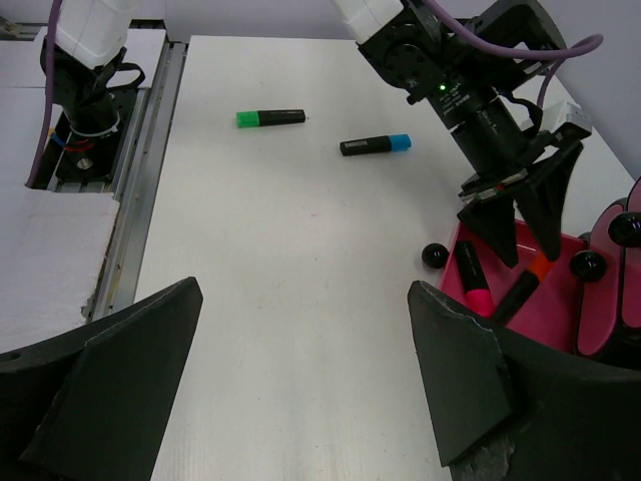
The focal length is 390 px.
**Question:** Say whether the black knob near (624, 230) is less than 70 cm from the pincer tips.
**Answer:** yep

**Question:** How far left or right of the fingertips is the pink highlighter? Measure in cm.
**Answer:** 17.5 cm right

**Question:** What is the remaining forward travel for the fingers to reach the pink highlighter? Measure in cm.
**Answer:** 17.6 cm

